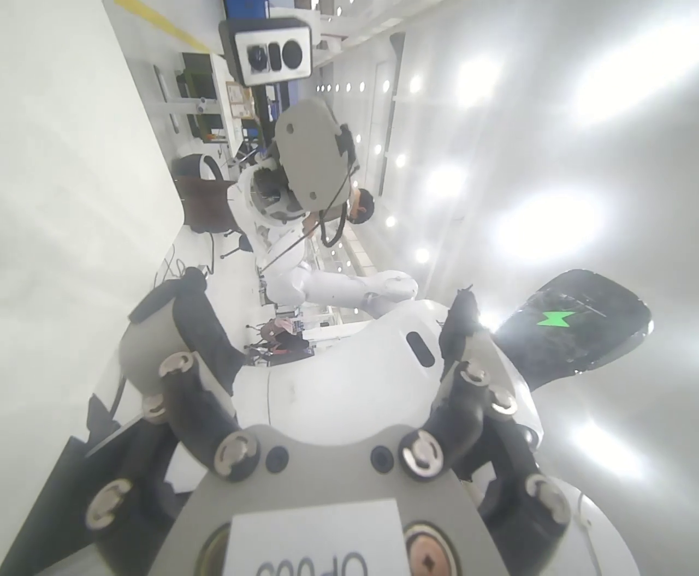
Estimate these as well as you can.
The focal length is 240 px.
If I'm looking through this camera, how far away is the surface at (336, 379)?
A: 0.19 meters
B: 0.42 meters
B
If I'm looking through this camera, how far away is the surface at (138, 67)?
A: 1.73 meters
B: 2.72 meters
A
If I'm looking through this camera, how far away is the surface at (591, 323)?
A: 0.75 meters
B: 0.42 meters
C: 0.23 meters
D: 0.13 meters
B
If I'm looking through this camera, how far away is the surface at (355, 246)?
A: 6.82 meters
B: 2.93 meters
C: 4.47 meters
A
